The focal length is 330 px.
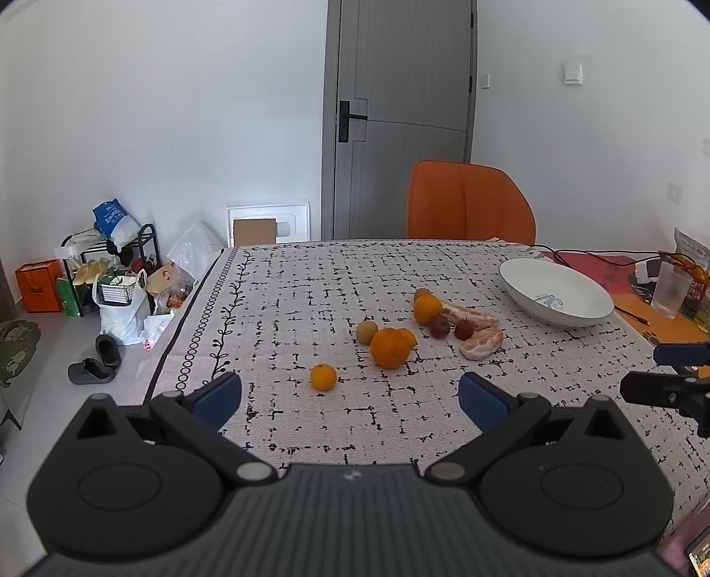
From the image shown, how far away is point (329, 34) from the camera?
1.367m

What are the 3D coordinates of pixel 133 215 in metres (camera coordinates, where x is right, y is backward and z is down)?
(-1.327, -1.646, -0.489)

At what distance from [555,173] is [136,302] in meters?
2.061

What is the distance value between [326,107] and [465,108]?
832 mm

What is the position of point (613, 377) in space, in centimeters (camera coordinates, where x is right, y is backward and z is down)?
(33.0, -31.3, 10.3)

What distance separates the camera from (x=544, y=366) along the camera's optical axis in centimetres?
34.1

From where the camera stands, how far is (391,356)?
0.327m

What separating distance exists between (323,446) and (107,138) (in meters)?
2.108

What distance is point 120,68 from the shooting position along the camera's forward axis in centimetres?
119.7

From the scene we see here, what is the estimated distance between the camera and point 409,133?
67.36 inches

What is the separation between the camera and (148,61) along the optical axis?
1233mm

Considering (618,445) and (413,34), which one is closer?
(618,445)

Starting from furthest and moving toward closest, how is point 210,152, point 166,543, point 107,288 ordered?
1. point 210,152
2. point 107,288
3. point 166,543

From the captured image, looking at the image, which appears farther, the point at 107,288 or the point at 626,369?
the point at 107,288

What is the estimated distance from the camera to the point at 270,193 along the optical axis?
5.769 ft

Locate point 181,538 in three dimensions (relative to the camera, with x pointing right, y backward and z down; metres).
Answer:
(-0.028, -0.038, 0.040)

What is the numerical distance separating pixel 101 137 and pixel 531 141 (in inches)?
92.13

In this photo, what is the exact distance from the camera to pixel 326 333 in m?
0.389

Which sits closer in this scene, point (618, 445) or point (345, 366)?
point (618, 445)

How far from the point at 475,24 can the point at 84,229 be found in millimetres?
2779

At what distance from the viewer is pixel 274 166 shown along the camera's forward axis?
5.553 ft

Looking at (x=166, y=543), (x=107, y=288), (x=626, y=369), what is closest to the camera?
(x=166, y=543)

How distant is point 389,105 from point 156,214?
1486mm
